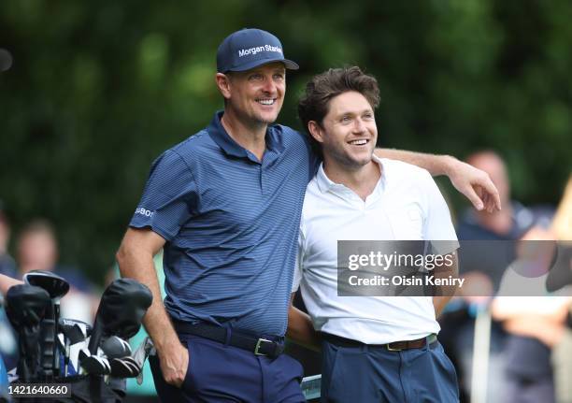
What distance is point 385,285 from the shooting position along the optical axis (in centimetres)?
1212

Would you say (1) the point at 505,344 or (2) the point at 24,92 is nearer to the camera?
(1) the point at 505,344

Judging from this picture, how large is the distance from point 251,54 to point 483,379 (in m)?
4.97

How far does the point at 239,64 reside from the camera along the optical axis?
12203 mm

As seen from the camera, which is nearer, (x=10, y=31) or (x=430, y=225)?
(x=430, y=225)

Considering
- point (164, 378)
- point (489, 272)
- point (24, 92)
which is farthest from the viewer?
point (24, 92)

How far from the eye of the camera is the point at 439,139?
1545 inches

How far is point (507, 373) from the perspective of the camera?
16.8 m

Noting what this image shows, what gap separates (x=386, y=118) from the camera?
38.8 metres

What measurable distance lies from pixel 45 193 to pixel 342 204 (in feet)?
73.3

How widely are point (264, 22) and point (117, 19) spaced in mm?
2719

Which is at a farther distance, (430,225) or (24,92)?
(24,92)

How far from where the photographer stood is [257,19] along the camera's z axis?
3891 cm

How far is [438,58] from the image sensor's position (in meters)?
39.9

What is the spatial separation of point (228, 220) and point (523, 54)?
100 ft

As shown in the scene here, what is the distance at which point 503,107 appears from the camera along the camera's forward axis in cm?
3962

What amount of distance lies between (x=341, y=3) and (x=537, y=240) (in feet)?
78.6

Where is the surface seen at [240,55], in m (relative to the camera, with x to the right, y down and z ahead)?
(-0.20, -0.65, 12.21)

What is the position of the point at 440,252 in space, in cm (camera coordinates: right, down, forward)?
(71, 24, 1262)

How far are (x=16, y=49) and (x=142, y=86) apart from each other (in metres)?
1.79

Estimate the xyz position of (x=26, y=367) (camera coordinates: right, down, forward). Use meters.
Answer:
(-0.99, 0.63, 10.48)

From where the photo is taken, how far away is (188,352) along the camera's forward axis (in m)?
11.7

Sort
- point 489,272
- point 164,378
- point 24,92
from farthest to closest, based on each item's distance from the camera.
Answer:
point 24,92, point 489,272, point 164,378
